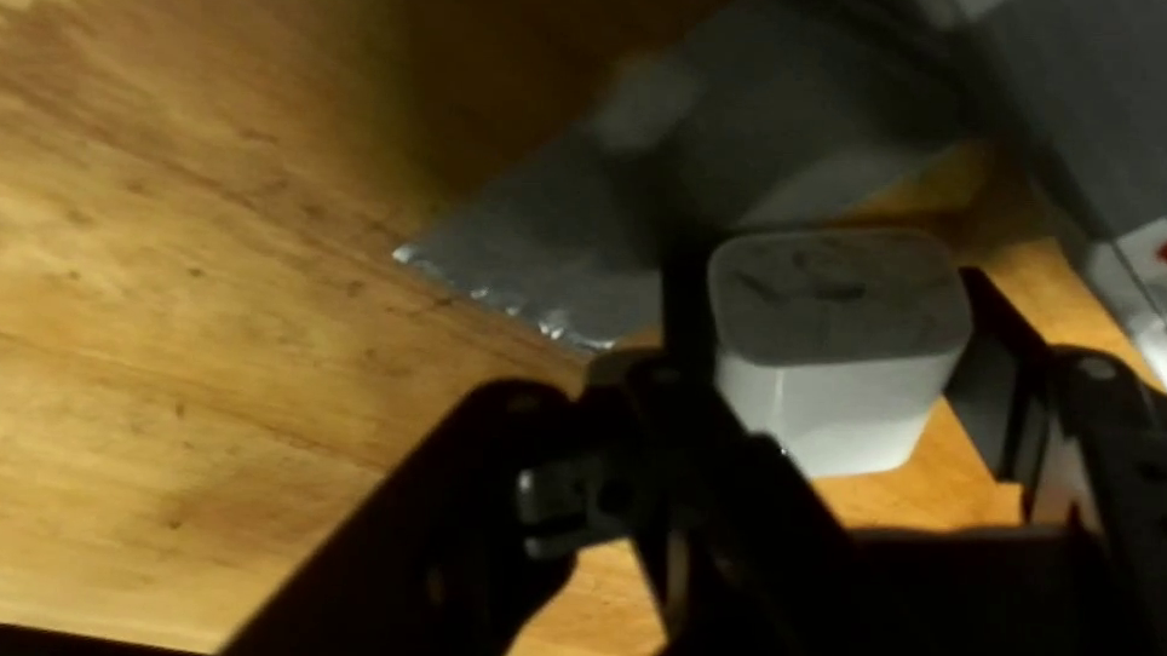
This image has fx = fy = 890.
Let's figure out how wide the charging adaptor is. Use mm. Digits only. 41
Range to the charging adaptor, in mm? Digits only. 149
